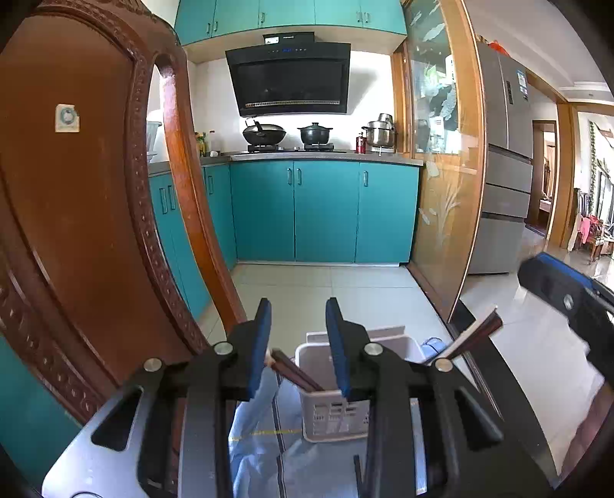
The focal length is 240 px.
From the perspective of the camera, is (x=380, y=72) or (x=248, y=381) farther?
(x=380, y=72)

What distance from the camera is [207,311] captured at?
1.164m

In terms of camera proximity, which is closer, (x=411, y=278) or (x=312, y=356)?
(x=312, y=356)

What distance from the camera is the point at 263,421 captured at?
277 mm

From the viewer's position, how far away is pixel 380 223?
153.4 cm

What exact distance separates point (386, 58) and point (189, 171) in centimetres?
224.3

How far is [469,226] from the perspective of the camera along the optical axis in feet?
2.870

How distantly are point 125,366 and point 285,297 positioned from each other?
4.069 ft

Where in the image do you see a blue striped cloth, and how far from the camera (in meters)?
(261, 441), 0.248 meters

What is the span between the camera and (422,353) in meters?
0.224

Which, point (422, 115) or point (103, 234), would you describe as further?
point (422, 115)

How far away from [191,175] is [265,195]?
129.3cm

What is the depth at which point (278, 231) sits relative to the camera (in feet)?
5.278

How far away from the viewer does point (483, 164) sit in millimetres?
728

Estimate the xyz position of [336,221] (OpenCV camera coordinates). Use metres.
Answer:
(0.262, -0.167, 1.554)

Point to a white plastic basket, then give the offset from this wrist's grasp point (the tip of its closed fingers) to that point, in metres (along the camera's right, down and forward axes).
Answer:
(334, 418), offset (0.044, 0.166, 0.089)

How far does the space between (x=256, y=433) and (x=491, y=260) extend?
1.918 m

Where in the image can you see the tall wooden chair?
[77,192]

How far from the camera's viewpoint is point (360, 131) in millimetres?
1763

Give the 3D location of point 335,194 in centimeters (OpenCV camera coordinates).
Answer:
(24.9, -33.8, 148.7)
